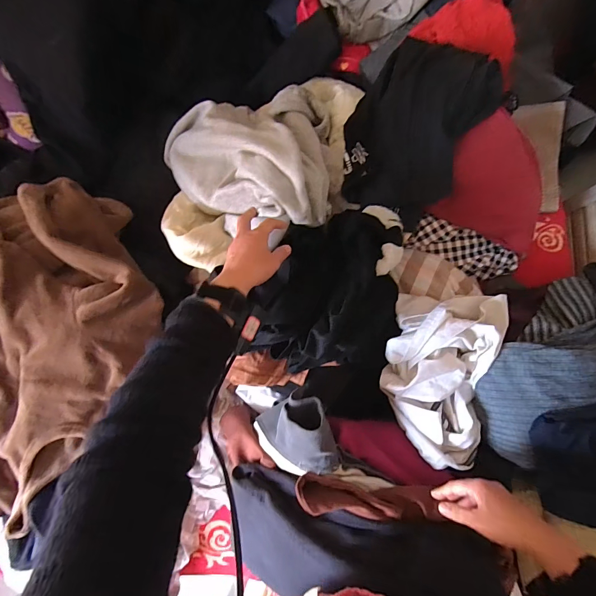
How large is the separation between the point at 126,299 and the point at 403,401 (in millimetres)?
536

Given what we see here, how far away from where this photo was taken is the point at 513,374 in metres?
0.559

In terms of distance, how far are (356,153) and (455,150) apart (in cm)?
18.4

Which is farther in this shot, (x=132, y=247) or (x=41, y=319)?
(x=132, y=247)

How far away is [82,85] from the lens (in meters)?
0.668

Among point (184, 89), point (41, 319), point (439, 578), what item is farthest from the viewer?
point (184, 89)

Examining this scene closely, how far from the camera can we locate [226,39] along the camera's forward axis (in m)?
0.776

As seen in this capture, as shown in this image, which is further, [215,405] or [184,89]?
[184,89]

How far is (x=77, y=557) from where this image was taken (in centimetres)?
21.8

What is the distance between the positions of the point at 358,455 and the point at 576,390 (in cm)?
35.5

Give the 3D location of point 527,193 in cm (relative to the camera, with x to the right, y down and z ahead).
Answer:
(45.2, -20.6, 67.2)

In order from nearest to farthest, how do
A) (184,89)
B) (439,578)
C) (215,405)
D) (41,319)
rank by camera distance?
(439,578)
(41,319)
(215,405)
(184,89)

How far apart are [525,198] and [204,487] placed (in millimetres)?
896

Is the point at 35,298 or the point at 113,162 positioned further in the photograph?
the point at 113,162

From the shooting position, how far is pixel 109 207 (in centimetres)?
70.4

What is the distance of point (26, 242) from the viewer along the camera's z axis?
2.091ft

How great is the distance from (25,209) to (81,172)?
16.9 cm

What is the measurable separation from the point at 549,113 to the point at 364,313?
61.4 centimetres

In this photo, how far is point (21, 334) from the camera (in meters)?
0.598

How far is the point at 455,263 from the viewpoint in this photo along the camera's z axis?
2.437 feet

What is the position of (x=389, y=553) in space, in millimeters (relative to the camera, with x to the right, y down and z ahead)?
(135, 377, 503)

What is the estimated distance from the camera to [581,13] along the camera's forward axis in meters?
0.848

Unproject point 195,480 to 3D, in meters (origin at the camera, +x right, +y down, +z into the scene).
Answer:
(-0.222, 0.396, 0.737)
